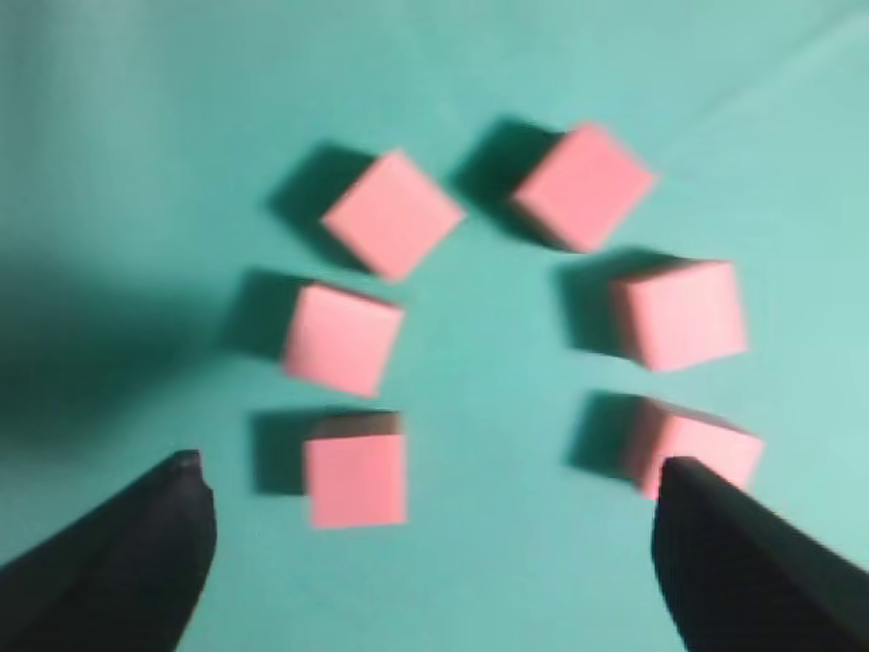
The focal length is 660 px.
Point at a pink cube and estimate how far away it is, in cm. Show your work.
Position in the image: (394, 213)
Edge pixels: (356, 254), (428, 179)
Size in pixels = √((428 − 356)² + (254 − 179)²) = 104 px
Real size ≈ 3.3 cm
Depth = focal length × real size / size in pixels = 660 × 3.3 / 104 = 20.9 cm
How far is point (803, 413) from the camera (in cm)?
26.3
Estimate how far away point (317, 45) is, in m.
0.23
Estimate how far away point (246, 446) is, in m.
0.24
